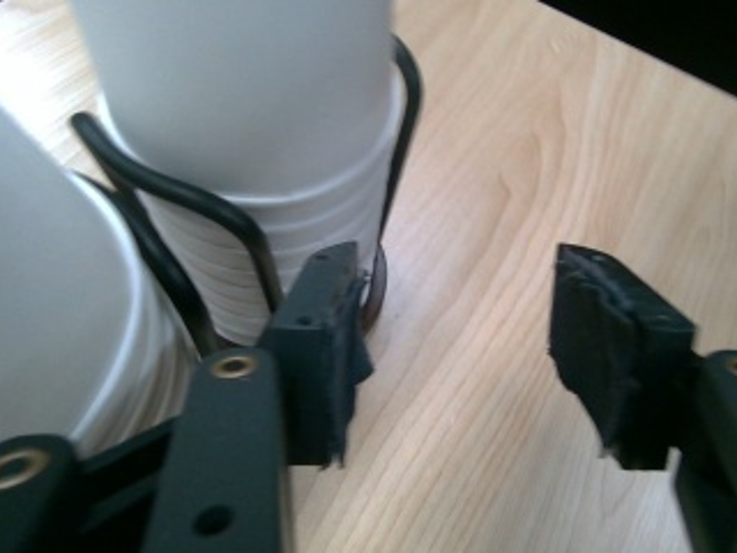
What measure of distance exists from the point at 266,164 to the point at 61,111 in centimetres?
25.0

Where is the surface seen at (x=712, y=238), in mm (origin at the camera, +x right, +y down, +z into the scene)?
(223, -25, 305)

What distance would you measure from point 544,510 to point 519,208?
17.0cm

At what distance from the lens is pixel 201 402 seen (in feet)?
0.220

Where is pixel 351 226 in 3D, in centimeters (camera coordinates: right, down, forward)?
(-0.5, -1.7, 16.8)

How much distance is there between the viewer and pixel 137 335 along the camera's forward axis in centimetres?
10.8

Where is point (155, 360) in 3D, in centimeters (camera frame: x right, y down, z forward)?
(-4.9, 1.9, 11.9)

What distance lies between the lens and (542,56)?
37.9 cm

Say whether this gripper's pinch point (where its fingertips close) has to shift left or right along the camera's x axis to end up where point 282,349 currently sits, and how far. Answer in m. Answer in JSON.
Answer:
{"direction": "left", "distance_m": 0.032}

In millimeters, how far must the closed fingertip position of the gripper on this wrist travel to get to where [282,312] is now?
45

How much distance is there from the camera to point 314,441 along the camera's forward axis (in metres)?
0.081

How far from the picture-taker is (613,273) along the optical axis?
88 millimetres

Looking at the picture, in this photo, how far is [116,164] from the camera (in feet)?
0.426

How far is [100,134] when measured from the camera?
132 millimetres

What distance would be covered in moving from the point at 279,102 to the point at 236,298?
3.71 inches

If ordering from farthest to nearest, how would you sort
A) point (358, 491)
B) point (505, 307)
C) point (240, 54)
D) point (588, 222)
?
point (588, 222) → point (505, 307) → point (358, 491) → point (240, 54)

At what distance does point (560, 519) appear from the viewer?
21.7cm

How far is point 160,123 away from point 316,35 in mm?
42

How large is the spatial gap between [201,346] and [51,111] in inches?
10.19

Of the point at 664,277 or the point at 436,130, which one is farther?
the point at 436,130

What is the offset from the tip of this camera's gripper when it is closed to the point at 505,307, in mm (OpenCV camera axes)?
(56, 9, 155)

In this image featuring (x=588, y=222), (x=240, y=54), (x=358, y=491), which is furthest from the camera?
(x=588, y=222)

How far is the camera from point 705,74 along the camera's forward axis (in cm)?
42.5

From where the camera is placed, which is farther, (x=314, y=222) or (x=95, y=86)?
(x=95, y=86)

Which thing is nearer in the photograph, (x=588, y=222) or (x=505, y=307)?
(x=505, y=307)

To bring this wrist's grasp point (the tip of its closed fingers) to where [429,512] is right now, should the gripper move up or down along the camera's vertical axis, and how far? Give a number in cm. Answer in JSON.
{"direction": "down", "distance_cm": 9.5}

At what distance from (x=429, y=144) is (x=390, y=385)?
6.41 inches
